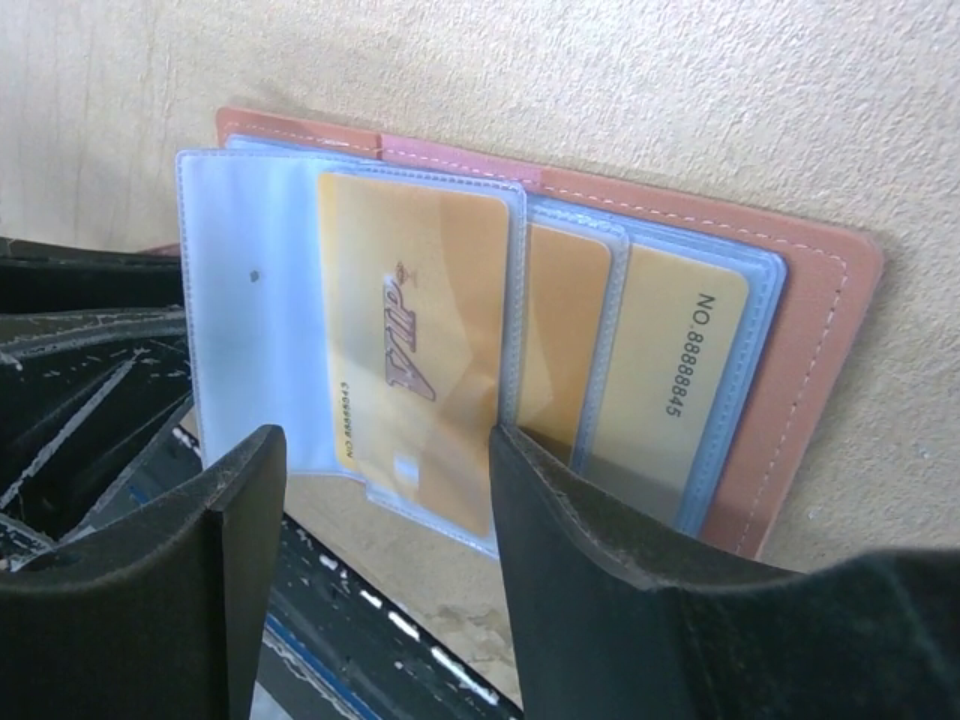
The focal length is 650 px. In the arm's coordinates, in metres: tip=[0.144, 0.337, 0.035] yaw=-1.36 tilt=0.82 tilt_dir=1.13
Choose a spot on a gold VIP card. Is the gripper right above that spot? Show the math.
Gold VIP card: at (413, 345)
Spot straight below the gripper: (429, 411)
Offset right in the picture ≈ -0.005 m
Offset up in the picture ≈ 0.016 m
Picture right, in the arm's axes = (cos(yaw), sin(yaw)) = (cos(-1.36), sin(-1.36)) = (0.209, -0.978)
Picture up, in the arm's axes = (-sin(yaw), cos(yaw)) = (0.978, 0.209)
Move = offset right · picture right + offset up · picture up = -0.005 · (0.209, -0.978) + 0.016 · (0.978, 0.209) = (0.015, 0.008) m
Goal = tip + move = (0.144, 0.337) + (0.015, 0.008) = (0.159, 0.345) m
Distance to move = √(0.015² + 0.008²) = 0.017 m
Lined up (within 0.02 m)? 0.017 < 0.02, so yes
